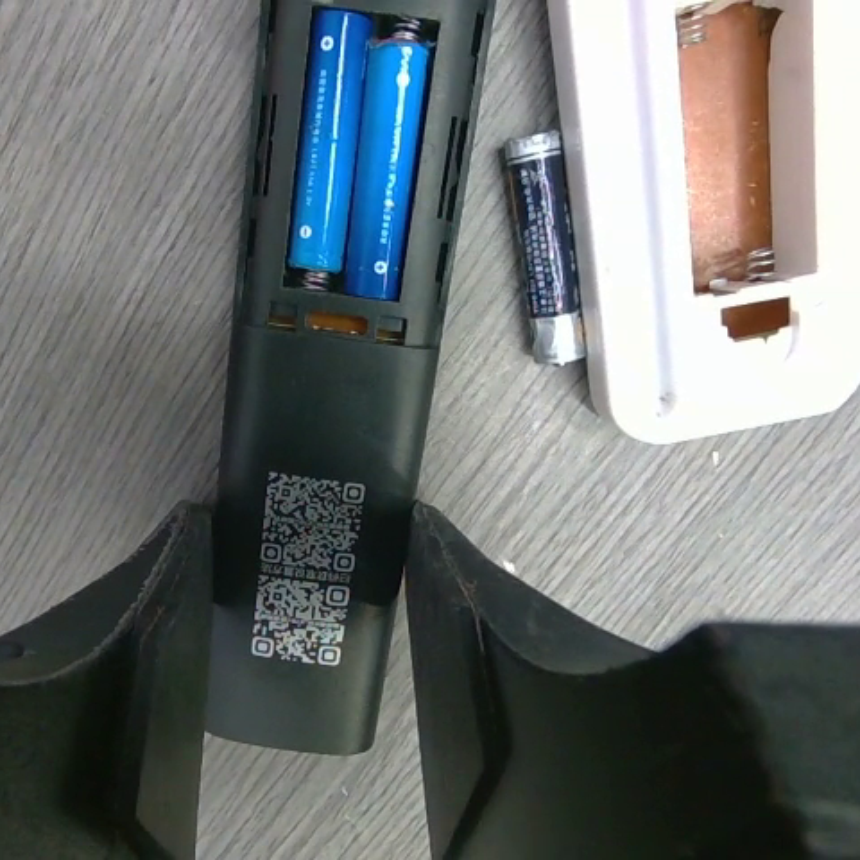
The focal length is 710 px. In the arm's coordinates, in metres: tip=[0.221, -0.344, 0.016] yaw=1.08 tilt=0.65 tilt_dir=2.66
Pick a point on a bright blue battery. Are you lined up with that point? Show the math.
Bright blue battery: at (339, 34)
Going straight down, the gripper lands at: (311, 520)
Offset right in the image ~ 0.005 m
Offset up in the image ~ 0.090 m
Image right, in the arm's axes = (cos(yaw), sin(yaw)) = (cos(1.08), sin(1.08)) = (0.471, 0.882)
Image up, in the arm's axes = (-sin(yaw), cos(yaw)) = (-0.882, 0.471)
Move = offset right * image right + offset up * image up = 0.005 * (0.471, 0.882) + 0.090 * (-0.882, 0.471) = (-0.077, 0.047) m
Target = tip + move = (0.221, -0.344) + (-0.077, 0.047) = (0.144, -0.297) m
Distance to move = sqrt((-0.077)**2 + 0.047**2) = 0.090 m
Lined up (within 0.02 m)? 0.090 >= 0.02, so no
